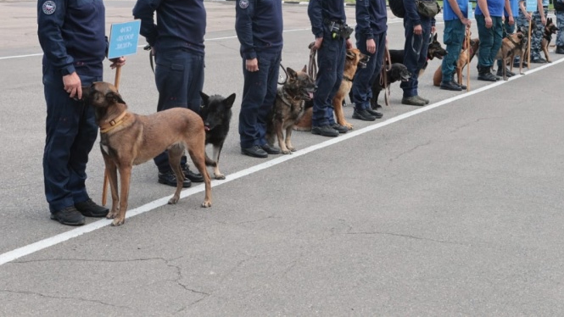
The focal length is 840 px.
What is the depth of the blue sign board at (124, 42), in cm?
645.3
